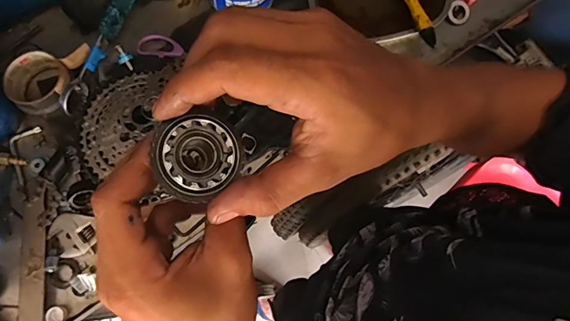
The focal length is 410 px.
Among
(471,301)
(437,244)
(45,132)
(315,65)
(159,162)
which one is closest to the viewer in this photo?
(315,65)

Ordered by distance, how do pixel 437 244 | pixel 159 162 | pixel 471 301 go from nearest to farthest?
1. pixel 159 162
2. pixel 471 301
3. pixel 437 244

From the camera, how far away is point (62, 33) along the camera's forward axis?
2.006 feet

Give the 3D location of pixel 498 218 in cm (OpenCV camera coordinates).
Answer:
(17.7, 4.7, 35.2)

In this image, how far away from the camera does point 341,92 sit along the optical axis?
185 millimetres

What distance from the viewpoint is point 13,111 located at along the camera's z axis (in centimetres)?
57.3

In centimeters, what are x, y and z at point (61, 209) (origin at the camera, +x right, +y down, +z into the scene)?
(-31.1, 6.7, 55.8)

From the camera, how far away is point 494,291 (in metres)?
0.27

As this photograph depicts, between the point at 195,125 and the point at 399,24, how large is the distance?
0.51 meters

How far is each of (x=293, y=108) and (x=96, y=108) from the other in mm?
480

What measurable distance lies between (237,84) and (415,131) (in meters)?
0.11

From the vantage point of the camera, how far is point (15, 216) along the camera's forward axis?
0.56m

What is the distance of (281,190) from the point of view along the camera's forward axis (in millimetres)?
211

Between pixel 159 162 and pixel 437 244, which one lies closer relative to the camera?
pixel 159 162

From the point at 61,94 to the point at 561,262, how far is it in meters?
0.58

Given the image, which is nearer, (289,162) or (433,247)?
(289,162)

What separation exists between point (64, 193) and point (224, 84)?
1.573 feet

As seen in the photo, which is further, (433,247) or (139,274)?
(433,247)

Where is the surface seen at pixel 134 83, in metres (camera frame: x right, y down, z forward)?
(-0.221, -0.114, 0.584)

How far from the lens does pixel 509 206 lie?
36.5 cm

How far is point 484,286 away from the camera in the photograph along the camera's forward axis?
0.28 meters

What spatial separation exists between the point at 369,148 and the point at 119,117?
445 mm

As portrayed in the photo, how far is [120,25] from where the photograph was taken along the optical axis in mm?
594
